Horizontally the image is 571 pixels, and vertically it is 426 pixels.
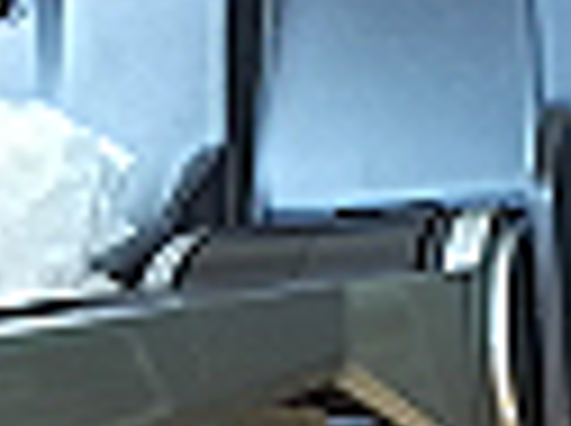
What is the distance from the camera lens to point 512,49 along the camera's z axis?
16.34 inches

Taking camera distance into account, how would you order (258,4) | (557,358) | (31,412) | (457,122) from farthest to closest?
1. (258,4)
2. (457,122)
3. (557,358)
4. (31,412)

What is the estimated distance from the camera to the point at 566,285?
1.207 ft

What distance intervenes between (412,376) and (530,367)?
8.8cm

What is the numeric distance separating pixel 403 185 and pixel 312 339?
0.237 metres

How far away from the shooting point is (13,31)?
577 millimetres

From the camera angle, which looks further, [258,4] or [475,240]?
[258,4]

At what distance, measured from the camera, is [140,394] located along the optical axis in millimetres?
169

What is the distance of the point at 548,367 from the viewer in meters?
0.357

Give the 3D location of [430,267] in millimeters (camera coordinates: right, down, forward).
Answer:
(63, 24, 354)

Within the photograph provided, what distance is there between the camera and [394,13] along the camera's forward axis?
46.6 cm

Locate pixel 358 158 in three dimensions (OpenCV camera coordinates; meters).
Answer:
(0.042, -0.031, 0.467)

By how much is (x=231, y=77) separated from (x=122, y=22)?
0.085m

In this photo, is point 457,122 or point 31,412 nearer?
point 31,412

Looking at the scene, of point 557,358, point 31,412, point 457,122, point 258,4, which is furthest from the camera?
point 258,4

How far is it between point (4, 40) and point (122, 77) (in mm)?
90

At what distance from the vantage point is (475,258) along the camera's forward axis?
1.159ft

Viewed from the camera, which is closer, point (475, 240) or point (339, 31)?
point (475, 240)

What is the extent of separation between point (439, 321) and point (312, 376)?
0.109 m

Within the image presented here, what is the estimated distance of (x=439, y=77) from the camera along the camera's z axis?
442 millimetres

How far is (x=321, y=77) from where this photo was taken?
48.8cm

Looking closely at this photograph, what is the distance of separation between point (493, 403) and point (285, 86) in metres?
0.240

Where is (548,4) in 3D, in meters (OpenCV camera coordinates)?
(0.130, -0.105, 0.397)
